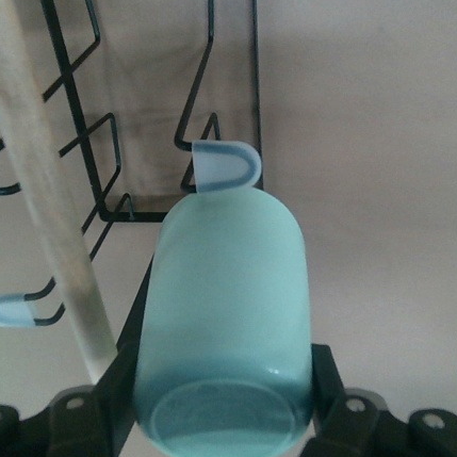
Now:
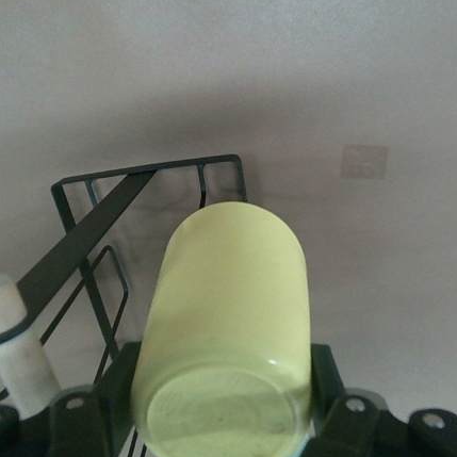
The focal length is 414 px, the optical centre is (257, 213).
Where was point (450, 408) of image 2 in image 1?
[426, 239]
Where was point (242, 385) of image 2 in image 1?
moved
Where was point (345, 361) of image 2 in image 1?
[327, 168]
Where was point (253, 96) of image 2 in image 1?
out of view
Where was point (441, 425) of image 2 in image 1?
on the gripper
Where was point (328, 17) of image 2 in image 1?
out of view
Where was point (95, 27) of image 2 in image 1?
out of view
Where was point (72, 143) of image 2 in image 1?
out of view
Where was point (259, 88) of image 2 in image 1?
out of view
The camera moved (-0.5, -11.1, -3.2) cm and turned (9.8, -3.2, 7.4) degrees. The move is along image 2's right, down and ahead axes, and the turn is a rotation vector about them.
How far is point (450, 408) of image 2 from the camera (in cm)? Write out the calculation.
Same point in image 1: (426, 239)
Lens distortion: small
Corrected for the turn = (426, 239) rotated by (-9.8, 3.2, -7.4) degrees = (464, 288)
Shift in y = 288 - 408 = -120 px
Pixels from centre = 288 - 213 = 75 px
Depth = (focal length * move down - pixels from centre * move ahead) / shift = (414 * (-11.1) - 75 * (-3.2)) / (-120) = (-4595.4 - (-240)) / (-120) = -4355.4 / (-120) = 36.3 cm
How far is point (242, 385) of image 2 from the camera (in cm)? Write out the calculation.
Same point in image 1: it moved, so can't triangulate
Depth by eye ~ 11.7 cm
